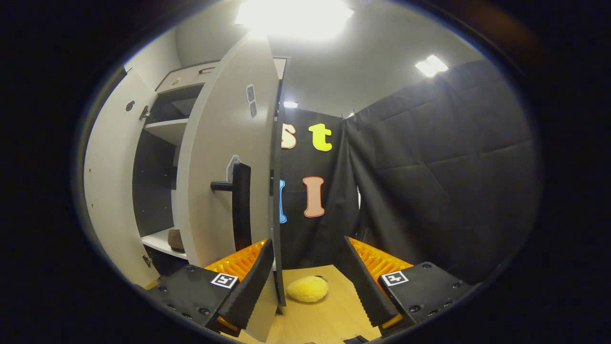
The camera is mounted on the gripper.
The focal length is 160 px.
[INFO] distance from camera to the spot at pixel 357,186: 117.1 cm
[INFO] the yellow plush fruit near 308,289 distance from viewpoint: 49.3 cm
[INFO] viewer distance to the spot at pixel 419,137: 67.2 cm
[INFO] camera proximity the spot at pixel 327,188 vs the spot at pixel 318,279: The spot at pixel 318,279
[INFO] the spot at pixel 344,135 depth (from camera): 136.2 cm
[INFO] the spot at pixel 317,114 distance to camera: 132.6 cm
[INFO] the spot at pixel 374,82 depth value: 120.2 cm
